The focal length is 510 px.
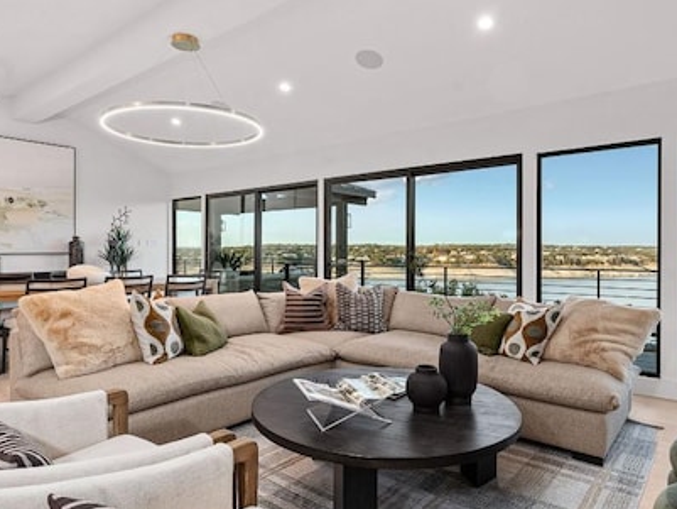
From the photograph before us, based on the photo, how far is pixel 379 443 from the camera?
2.09 metres

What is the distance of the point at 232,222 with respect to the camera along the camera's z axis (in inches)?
331

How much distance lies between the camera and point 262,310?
456 centimetres

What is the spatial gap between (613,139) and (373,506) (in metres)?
3.89

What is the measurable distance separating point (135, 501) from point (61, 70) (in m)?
5.95

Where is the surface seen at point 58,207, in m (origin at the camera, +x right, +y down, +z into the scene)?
(-4.24, -0.72, 7.69)

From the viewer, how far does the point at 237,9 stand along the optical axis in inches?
149

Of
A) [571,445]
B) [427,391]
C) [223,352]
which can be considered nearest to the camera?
[427,391]

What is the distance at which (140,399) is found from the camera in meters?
2.83

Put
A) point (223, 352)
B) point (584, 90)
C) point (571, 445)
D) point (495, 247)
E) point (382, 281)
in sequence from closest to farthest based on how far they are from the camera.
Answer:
point (571, 445) < point (223, 352) < point (584, 90) < point (495, 247) < point (382, 281)

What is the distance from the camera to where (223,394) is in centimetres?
326

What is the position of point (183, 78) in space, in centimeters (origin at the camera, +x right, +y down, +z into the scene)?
(-180, -203, 586)

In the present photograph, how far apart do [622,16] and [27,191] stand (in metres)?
7.59

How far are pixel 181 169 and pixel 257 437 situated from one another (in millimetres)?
6666

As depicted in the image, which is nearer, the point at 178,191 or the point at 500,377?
the point at 500,377

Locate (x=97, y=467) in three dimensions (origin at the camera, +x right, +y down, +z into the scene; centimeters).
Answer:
(-58, 51, 123)

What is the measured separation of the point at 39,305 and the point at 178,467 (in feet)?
7.18

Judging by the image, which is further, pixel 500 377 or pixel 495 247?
pixel 495 247

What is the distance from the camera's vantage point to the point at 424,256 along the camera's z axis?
6066 millimetres

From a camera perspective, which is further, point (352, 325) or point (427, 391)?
point (352, 325)

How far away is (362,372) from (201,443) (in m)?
1.76

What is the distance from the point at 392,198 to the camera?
6.36 m

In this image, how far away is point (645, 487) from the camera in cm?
262
